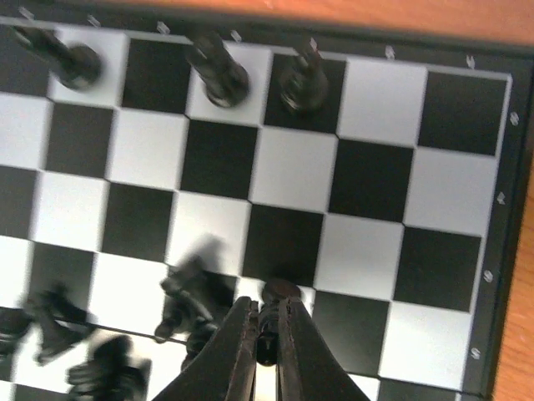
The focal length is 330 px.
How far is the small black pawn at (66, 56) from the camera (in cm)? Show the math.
Actual span ≈ 2.9 cm
Endpoints: (36, 28), (94, 83)
Span in pixels = √((94 - 36)² + (83 - 28)²) = 80 px
Distance = focal length · actual span / span in pixels = 330 · 2.9 / 80 = 12.0 cm
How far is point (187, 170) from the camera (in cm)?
13.8
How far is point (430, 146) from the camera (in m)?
0.130
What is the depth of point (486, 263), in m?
0.130
